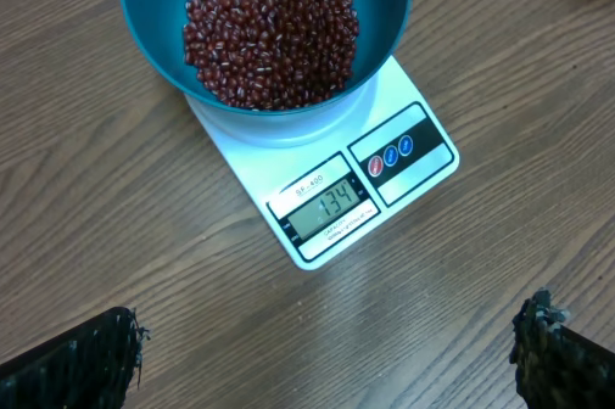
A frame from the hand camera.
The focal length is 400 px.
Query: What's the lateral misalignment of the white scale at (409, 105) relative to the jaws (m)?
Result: right: 0.060 m
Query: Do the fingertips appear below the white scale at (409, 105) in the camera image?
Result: yes
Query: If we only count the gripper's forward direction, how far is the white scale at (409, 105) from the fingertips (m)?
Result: approx. 0.232 m
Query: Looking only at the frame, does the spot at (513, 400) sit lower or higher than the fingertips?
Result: lower
